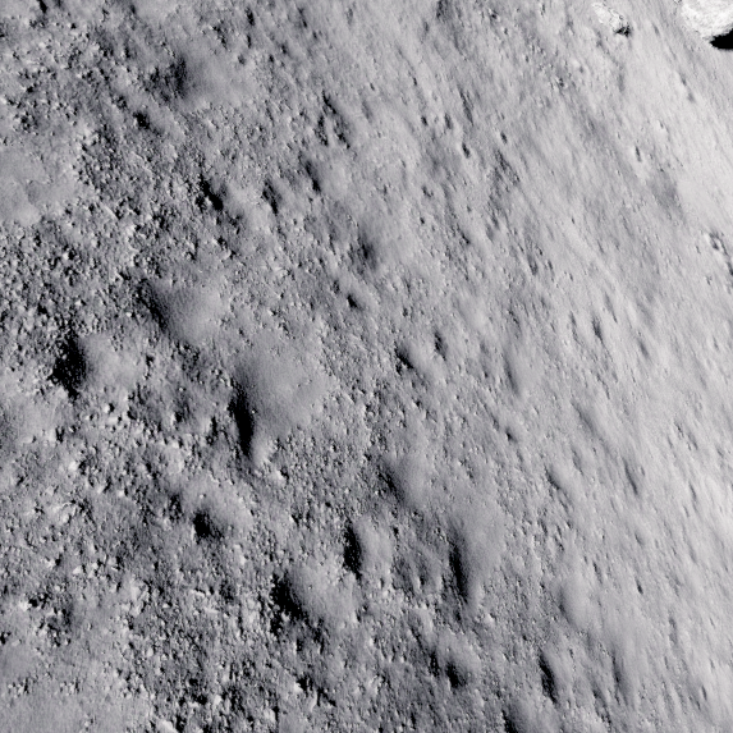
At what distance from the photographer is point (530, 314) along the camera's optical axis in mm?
9944

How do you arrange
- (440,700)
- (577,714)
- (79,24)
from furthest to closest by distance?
1. (577,714)
2. (79,24)
3. (440,700)

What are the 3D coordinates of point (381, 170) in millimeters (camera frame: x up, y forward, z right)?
(4326, 8886, 350)

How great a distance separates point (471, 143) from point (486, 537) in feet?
33.5

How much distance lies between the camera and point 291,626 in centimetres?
495

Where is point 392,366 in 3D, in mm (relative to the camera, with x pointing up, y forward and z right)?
(11, 7160, 459)

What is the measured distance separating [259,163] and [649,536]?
11.4 metres

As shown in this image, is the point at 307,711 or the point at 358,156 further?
the point at 358,156

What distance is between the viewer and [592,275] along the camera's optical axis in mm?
11964

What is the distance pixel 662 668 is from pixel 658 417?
19.1 ft

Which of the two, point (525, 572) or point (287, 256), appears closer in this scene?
point (287, 256)

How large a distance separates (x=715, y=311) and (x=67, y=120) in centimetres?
1849

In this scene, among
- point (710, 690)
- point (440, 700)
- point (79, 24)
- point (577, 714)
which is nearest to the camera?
point (440, 700)

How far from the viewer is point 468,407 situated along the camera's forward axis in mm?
7857

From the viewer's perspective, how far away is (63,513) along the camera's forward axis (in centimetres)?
419

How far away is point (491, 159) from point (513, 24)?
8.10 meters

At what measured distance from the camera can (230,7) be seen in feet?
26.2

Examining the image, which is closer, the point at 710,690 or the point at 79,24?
the point at 79,24

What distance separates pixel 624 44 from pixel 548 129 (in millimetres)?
10953

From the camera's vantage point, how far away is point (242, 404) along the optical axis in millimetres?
5525

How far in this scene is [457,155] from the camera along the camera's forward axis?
1074cm

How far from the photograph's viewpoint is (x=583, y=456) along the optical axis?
29.8ft

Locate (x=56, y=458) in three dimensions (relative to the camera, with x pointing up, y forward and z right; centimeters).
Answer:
(-93, 432, -316)
